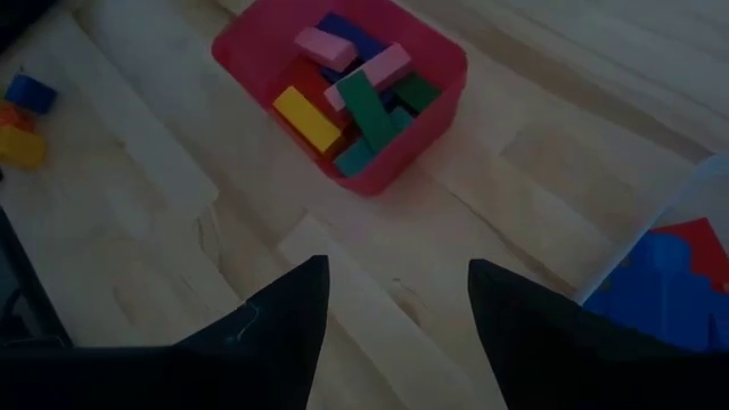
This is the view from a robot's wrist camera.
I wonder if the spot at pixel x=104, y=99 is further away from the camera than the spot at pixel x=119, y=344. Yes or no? Yes.
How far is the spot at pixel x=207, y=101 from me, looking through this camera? 37.9 centimeters.
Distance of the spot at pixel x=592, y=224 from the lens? 26.2 centimeters.
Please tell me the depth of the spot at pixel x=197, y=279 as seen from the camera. 32.6 centimeters.
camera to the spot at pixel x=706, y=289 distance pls 19.8 centimeters.
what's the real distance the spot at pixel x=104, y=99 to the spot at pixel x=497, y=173 43.3 centimeters.
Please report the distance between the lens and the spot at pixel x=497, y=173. 28.8 centimeters.
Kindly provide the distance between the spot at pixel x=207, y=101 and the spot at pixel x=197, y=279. 18.1 centimeters.
